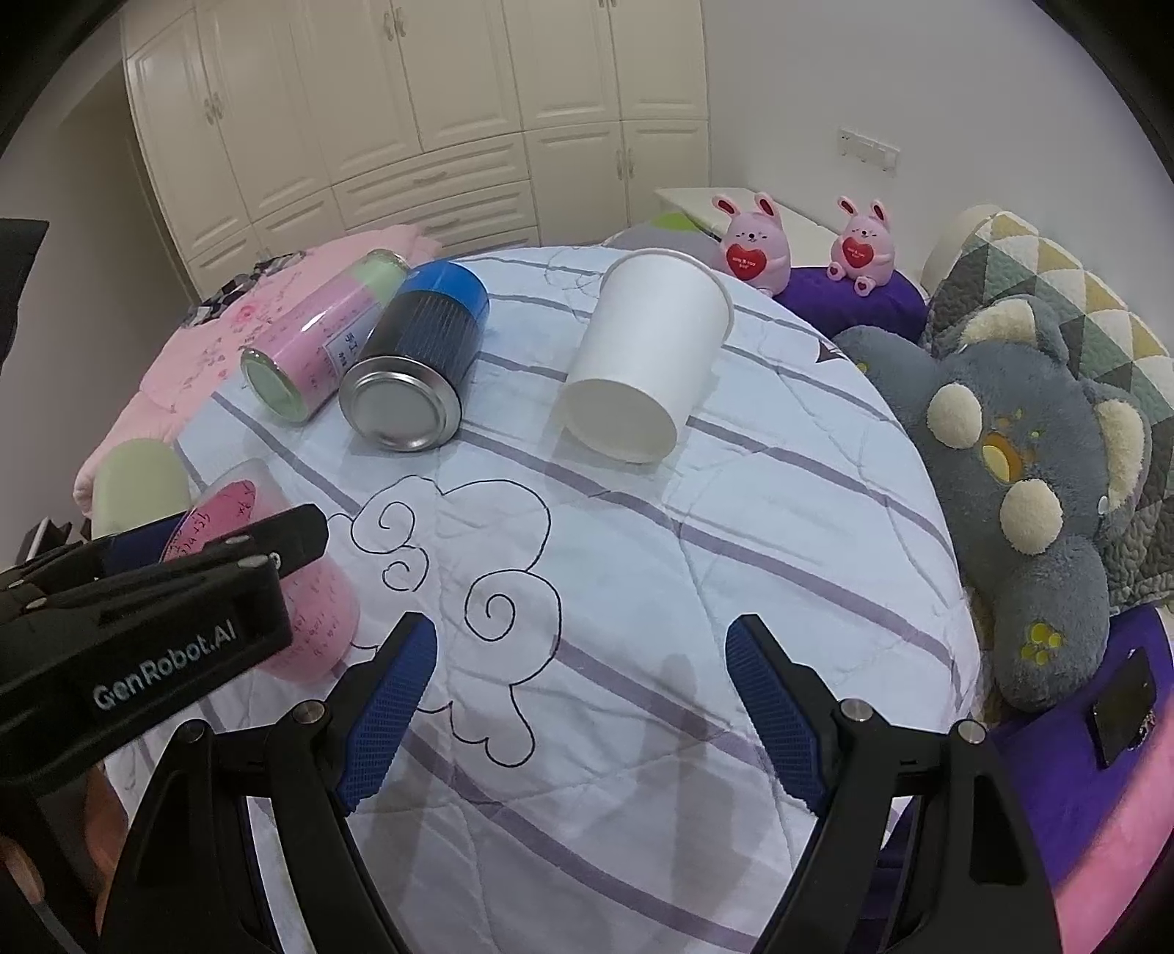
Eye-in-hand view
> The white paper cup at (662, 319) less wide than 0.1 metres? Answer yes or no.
Yes.
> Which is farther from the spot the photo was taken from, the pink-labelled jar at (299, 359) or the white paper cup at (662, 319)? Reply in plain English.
I think the pink-labelled jar.
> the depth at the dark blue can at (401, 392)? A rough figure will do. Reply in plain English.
Around 0.19 metres.
